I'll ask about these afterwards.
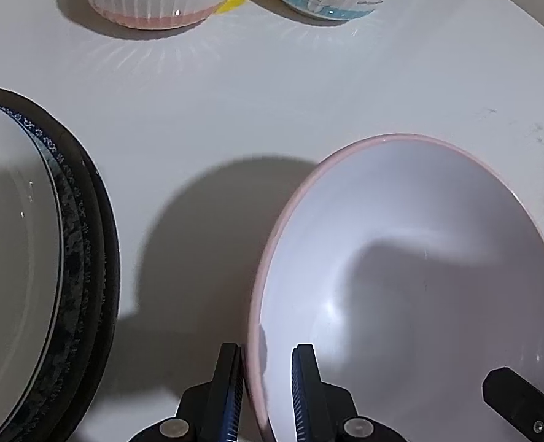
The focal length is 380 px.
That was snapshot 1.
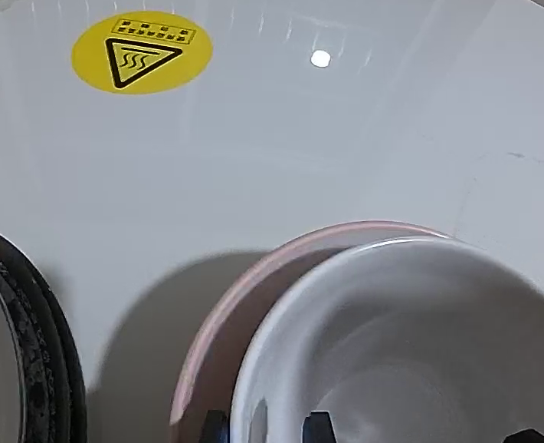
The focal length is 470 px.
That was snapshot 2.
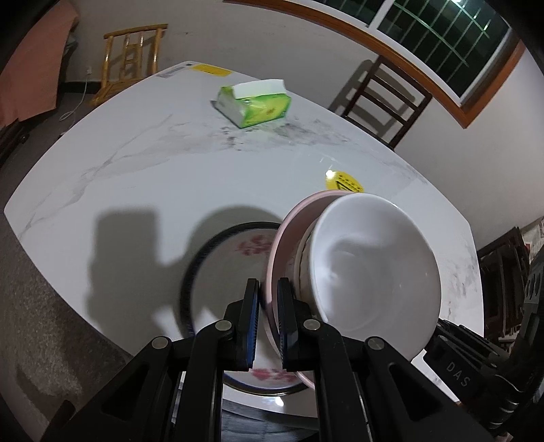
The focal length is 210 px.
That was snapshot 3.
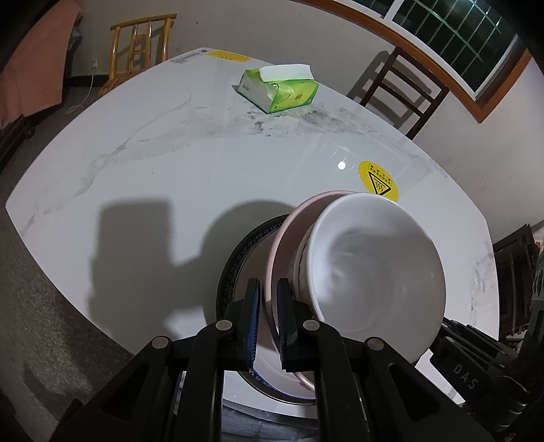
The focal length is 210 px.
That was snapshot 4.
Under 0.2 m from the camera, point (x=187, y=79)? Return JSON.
{"result": false}
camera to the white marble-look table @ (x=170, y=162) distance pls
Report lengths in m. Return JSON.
{"result_m": 0.243}
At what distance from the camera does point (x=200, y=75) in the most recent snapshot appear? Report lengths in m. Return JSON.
{"result_m": 0.366}
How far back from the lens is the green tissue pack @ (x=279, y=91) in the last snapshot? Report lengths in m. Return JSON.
{"result_m": 0.307}
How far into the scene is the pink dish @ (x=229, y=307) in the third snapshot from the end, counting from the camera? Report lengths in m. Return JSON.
{"result_m": 0.134}
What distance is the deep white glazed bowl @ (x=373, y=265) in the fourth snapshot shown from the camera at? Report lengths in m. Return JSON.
{"result_m": 0.162}
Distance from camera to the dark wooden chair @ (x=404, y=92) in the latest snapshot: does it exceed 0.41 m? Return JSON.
{"result": true}
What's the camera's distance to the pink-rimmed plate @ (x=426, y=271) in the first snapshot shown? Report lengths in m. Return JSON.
{"result_m": 0.178}
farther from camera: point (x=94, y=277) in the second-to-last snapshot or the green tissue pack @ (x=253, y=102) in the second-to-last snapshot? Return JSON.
{"result": "green tissue pack @ (x=253, y=102) in the second-to-last snapshot"}
